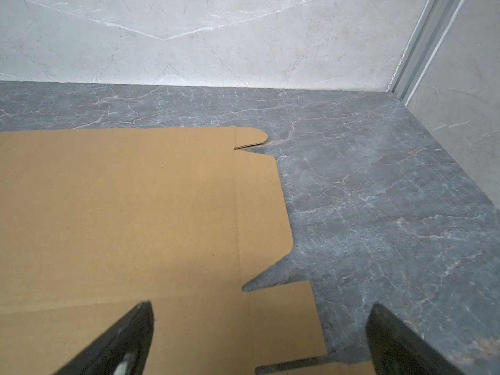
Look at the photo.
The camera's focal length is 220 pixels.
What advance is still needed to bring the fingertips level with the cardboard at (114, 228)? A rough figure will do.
10 cm.

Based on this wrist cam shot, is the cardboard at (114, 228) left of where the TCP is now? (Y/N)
Y.

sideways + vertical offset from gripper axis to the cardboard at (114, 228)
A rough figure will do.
14 cm left / 3 cm down.

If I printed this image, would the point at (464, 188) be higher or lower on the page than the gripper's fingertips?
Higher.

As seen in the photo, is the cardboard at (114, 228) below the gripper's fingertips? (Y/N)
N.

